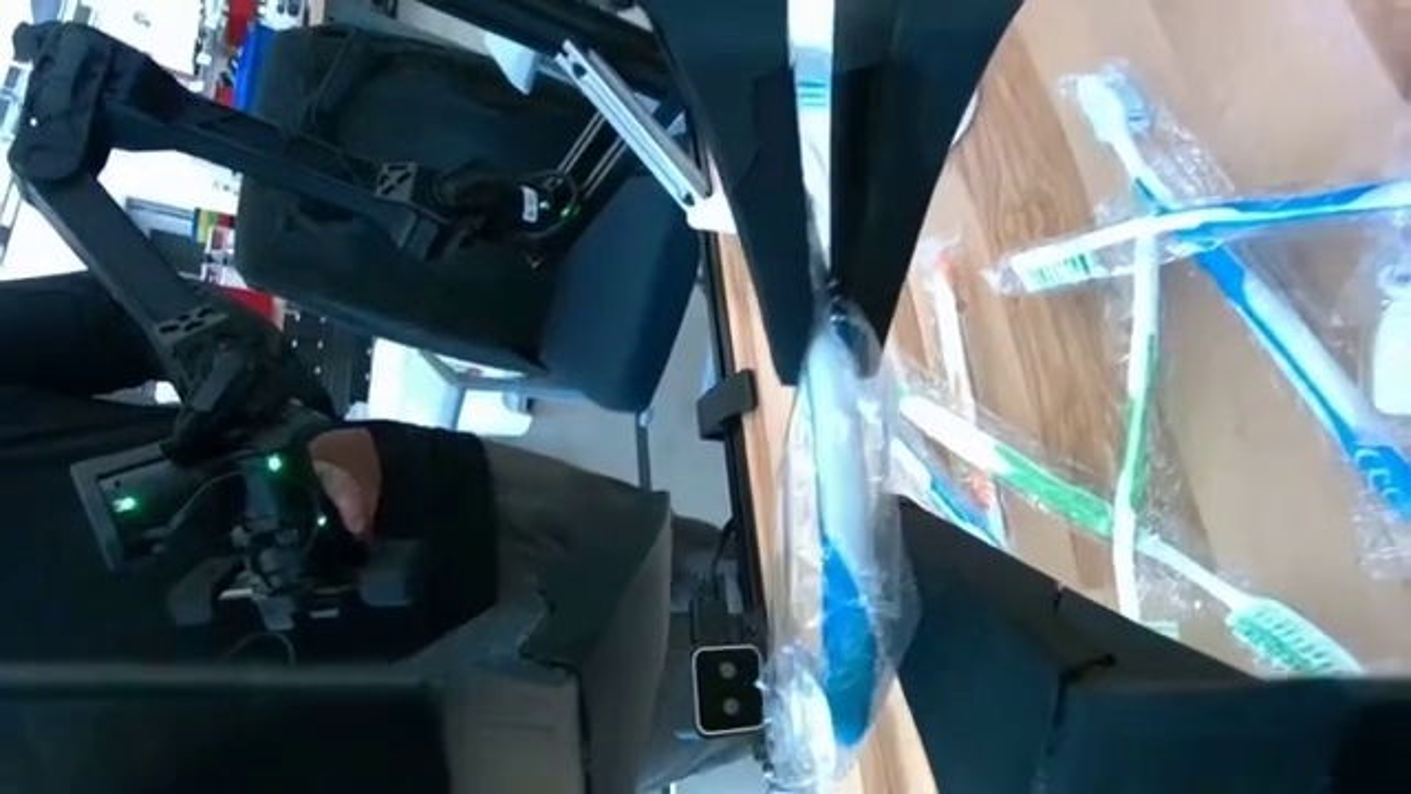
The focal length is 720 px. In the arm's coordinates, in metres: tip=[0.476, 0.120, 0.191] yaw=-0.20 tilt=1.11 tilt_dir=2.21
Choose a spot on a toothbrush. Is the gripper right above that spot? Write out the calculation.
Toothbrush: pixel (1290, 647)
Going straight down, the gripper lands at: (1277, 563)
Error right in the image ≈ -0.001 m
Error up in the image ≈ -0.024 m
Image right, in the arm's axes = (cos(yaw), sin(yaw)) = (cos(-0.20), sin(-0.20)) = (0.980, -0.199)
Image up, in the arm's axes = (-sin(yaw), cos(yaw)) = (0.199, 0.980)
Move = error right × image right + error up × image up = -0.001 × (0.980, -0.199) + (-0.024) × (0.199, 0.980) = (-0.006, -0.023) m
Goal = tip + move = (0.476, 0.120) + (-0.006, -0.023) = (0.470, 0.097) m
Length of the move = √((-0.006)² + (-0.023)²) = 0.024 m
Lined up (within 0.02 m)? 0.024 ≥ 0.02, so no
